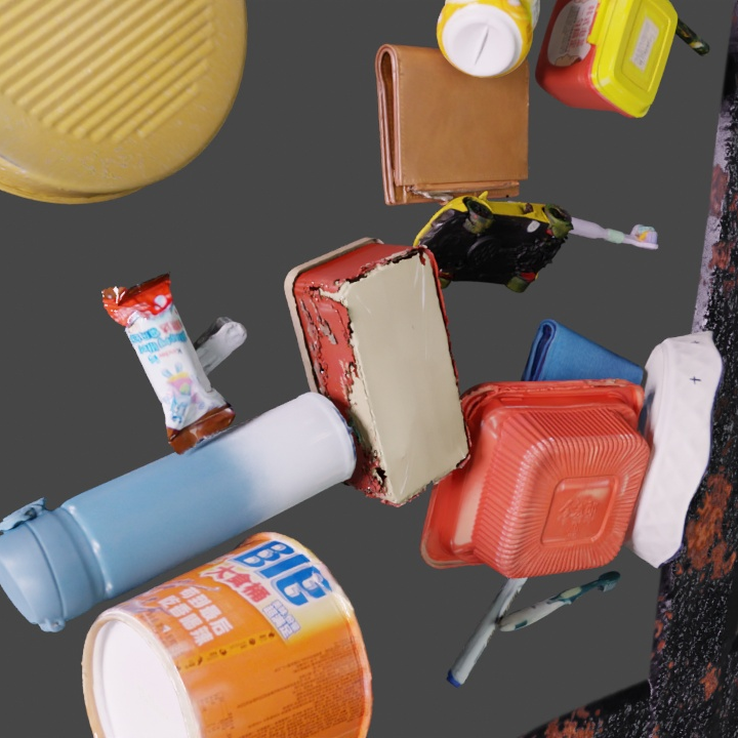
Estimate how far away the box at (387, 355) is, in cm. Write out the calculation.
Endpoints: (349, 243), (416, 497)
Physical size ~ 17.9 cm
Size in the image = sqrt((416 - 349)**2 + (497 - 243)**2) = 263 px
Focal length ~ 940 px
Depth = focal length * physical size / size in the image = 940 * 17.9 / 263 = 64.0 cm
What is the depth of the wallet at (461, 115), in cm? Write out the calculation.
Endpoints: (429, 47), (429, 202)
Physical size ~ 11.0 cm
Size in the image = 202 - 47 = 155 px
Depth = focal length * physical size / size in the image = 940 * 11.0 / 155 = 66.7 cm
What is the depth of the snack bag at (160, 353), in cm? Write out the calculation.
Endpoints: (134, 285), (209, 438)
Physical size ~ 10.0 cm
Size in the image = sqrt((209 - 134)**2 + (438 - 285)**2) = 170 px
Depth = focal length * physical size / size in the image = 940 * 10.0 / 170 = 55.3 cm
